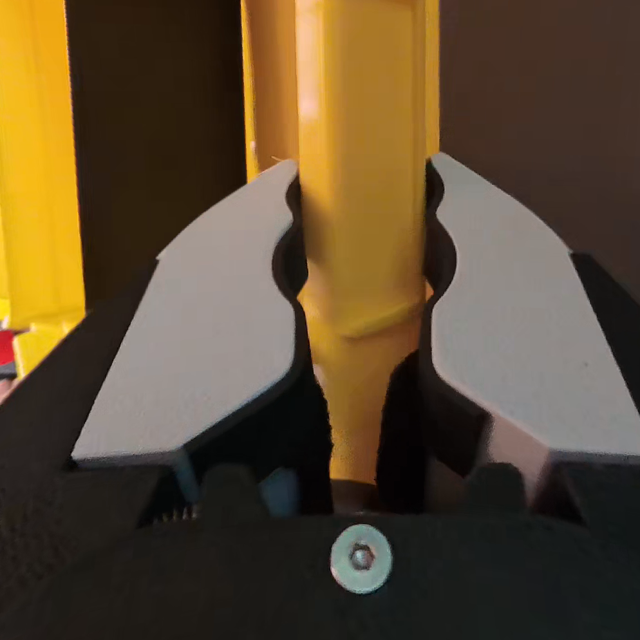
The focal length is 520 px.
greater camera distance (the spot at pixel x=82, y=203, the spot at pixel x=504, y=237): the spot at pixel x=82, y=203
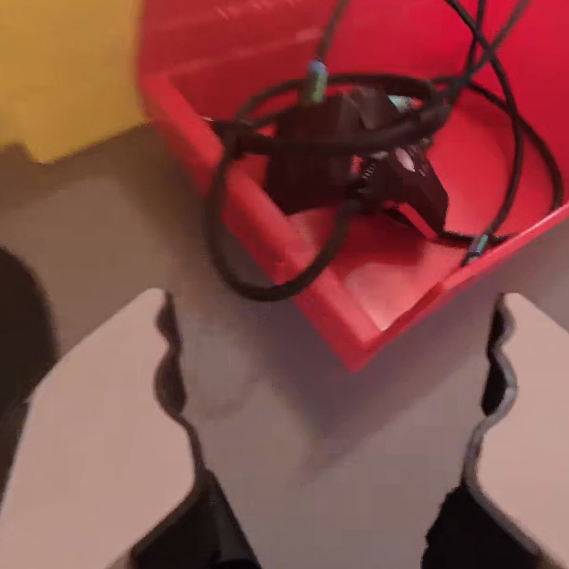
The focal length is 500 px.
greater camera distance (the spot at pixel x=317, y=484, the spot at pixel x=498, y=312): the spot at pixel x=317, y=484
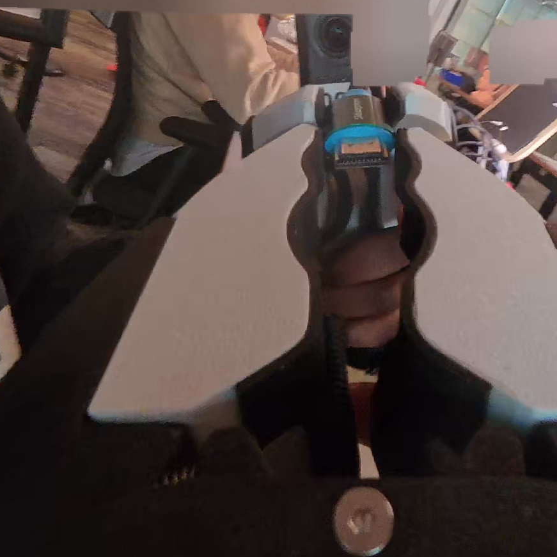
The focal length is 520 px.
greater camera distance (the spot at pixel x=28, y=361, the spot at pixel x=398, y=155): the spot at pixel x=398, y=155
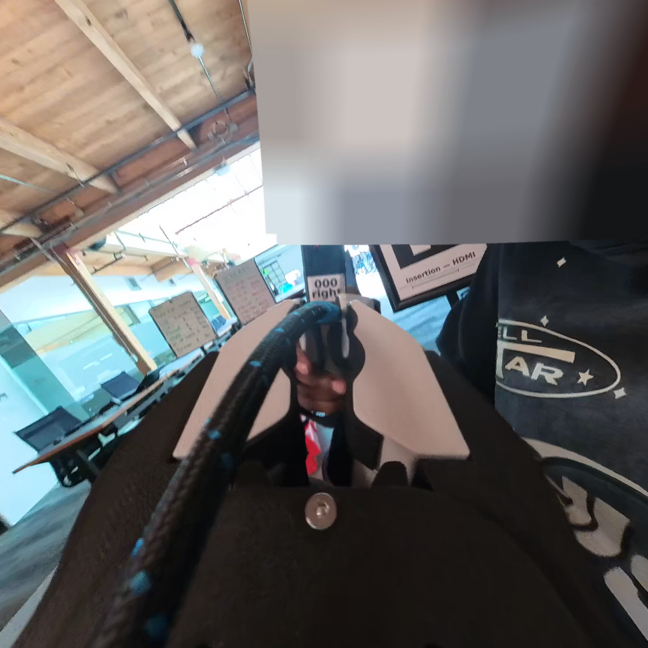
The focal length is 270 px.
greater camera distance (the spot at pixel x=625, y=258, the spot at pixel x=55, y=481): the spot at pixel x=55, y=481
